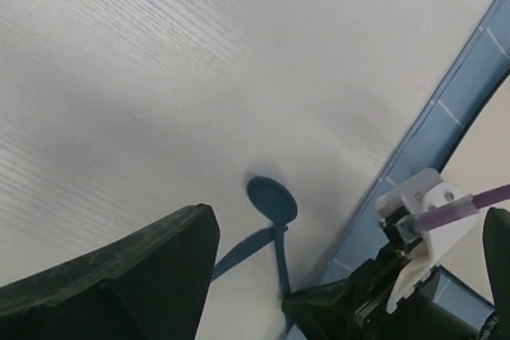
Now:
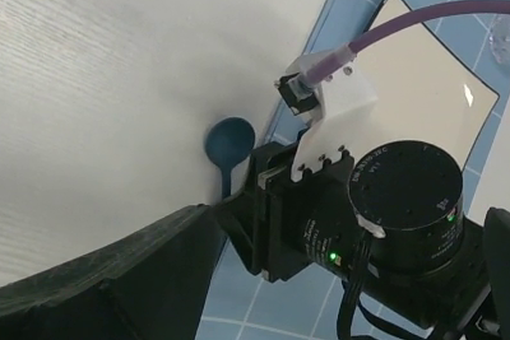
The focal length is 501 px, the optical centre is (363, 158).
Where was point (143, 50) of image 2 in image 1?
[280, 79]
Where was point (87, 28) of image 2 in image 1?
[234, 53]
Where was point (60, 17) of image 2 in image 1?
[212, 40]
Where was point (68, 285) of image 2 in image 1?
on the gripper
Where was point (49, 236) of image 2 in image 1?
hidden
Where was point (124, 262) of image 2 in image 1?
on the gripper
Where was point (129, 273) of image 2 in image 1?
on the gripper
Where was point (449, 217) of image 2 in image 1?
out of view
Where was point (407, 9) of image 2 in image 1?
out of view
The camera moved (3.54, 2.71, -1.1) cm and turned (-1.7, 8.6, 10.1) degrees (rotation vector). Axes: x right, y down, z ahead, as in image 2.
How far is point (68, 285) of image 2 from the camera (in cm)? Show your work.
In image 1: it moves with the camera, so can't triangulate
Depth ~ 8.3 cm
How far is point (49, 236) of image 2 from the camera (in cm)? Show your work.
In image 1: hidden, so can't triangulate
Depth ~ 33.7 cm
